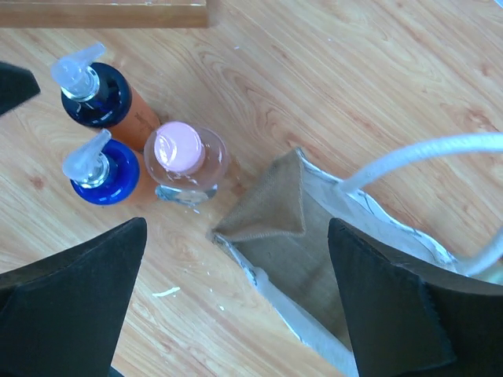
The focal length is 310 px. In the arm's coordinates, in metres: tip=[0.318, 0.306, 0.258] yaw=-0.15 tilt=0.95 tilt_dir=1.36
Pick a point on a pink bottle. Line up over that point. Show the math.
Pink bottle: pixel (185, 161)
Where the gripper would land: (228, 217)
Gap right in the picture ≈ -0.030 m
Gap up in the picture ≈ 0.038 m
Picture right, in the arm's axes = (cos(yaw), sin(yaw)) = (cos(-0.15), sin(-0.15)) = (0.989, -0.149)
Picture up, in the arm's axes = (-sin(yaw), cos(yaw)) = (0.149, 0.989)
Move = gap right * picture right + gap up * picture up = -0.030 * (0.989, -0.149) + 0.038 * (0.149, 0.989) = (-0.024, 0.042) m
Target = tip + move = (0.318, 0.306) + (-0.024, 0.042) = (0.294, 0.348) m
Length of the move = sqrt((-0.024)^2 + 0.042^2) = 0.048 m
Lined up already (within 0.02 m)? 0.048 >= 0.02, so no
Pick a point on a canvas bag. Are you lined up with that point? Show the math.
Canvas bag: pixel (314, 236)
Where the gripper would land: (228, 217)
Gap right in the picture ≈ 0.110 m
Gap up in the picture ≈ -0.025 m
Picture right, in the arm's axes = (cos(yaw), sin(yaw)) = (cos(-0.15), sin(-0.15)) = (0.989, -0.149)
Picture up, in the arm's axes = (-sin(yaw), cos(yaw)) = (0.149, 0.989)
Move = gap right * picture right + gap up * picture up = 0.110 * (0.989, -0.149) + (-0.025) * (0.149, 0.989) = (0.105, -0.041) m
Target = tip + move = (0.318, 0.306) + (0.105, -0.041) = (0.423, 0.265) m
Length of the move = sqrt(0.105^2 + (-0.041)^2) = 0.113 m
Lined up (within 0.02 m)? 0.113 >= 0.02, so no
